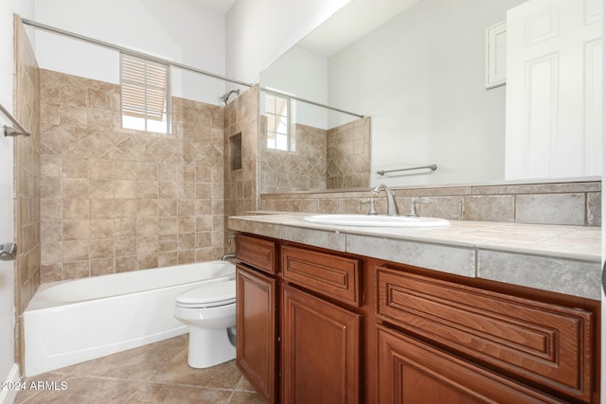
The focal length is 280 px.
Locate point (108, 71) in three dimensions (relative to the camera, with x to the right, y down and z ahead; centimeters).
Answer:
(-175, -118, 248)

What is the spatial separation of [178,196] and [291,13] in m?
1.97

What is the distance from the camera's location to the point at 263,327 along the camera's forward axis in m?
1.23

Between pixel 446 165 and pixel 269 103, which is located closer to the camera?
pixel 446 165

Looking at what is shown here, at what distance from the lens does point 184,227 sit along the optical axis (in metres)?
2.88

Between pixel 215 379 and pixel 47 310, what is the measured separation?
1.13m

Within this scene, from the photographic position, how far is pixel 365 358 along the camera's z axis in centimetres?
79

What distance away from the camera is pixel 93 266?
7.89 ft

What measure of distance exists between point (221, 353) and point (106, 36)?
9.40ft

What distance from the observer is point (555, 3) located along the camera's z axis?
0.93 m

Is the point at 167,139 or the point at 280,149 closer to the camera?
the point at 280,149

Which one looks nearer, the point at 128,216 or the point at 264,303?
the point at 264,303

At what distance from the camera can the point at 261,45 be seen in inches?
98.8

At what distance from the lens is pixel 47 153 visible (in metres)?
2.22

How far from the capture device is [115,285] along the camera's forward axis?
243 centimetres

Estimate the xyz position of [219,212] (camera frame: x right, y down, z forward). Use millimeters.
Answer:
(-945, 117, 3105)

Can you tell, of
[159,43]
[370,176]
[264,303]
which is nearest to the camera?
[264,303]

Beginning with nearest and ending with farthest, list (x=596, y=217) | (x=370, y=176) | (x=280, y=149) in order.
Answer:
1. (x=596, y=217)
2. (x=370, y=176)
3. (x=280, y=149)

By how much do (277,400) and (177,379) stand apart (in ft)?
2.62

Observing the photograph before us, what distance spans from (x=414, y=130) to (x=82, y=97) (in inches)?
105

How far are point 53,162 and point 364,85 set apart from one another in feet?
8.19

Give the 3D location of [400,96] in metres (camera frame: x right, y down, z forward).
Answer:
(0.51, -0.55, 1.45)

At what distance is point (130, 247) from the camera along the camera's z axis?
8.45ft
